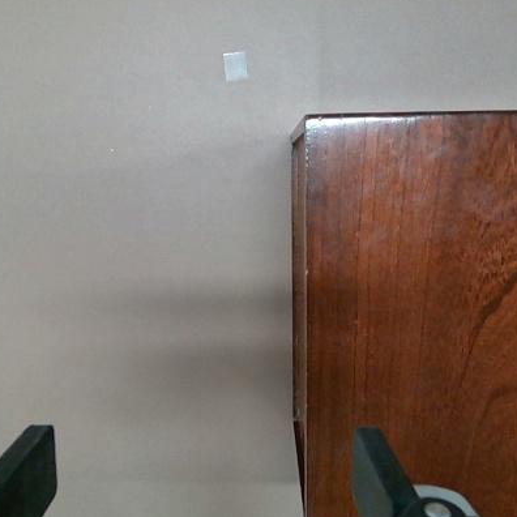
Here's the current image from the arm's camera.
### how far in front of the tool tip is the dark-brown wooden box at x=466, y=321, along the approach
around 21 cm

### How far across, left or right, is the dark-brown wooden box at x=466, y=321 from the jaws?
18 cm to the right

